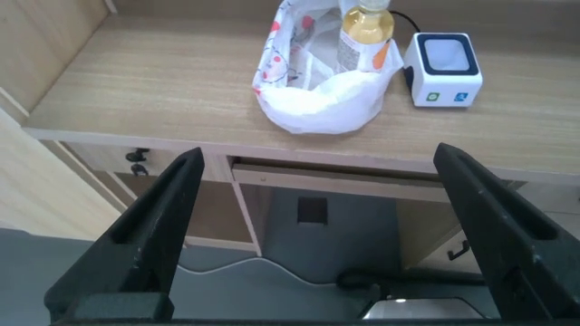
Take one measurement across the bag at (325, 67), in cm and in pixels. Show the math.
Real size ≈ 20.2 cm
Edges: (265, 45), (385, 89)
Size in the image = sqrt((385 - 265)^2 + (89 - 45)^2) = 128 px
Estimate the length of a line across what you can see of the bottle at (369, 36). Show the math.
Real size ≈ 6.6 cm
Edges: (340, 33), (390, 39)
Size in the image = sqrt((390 - 340)^2 + (39 - 33)^2) = 50 px
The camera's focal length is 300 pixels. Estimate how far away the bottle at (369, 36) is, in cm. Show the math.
Distance from the camera = focal length * real size / size in the image = 300 * 6.6 / 50 = 39.6 cm
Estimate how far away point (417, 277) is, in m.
1.029
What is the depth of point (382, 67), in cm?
44.4
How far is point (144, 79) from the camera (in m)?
0.525
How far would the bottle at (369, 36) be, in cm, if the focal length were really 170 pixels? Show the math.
Distance from the camera = focal length * real size / size in the image = 170 * 6.6 / 50 = 22.4 cm
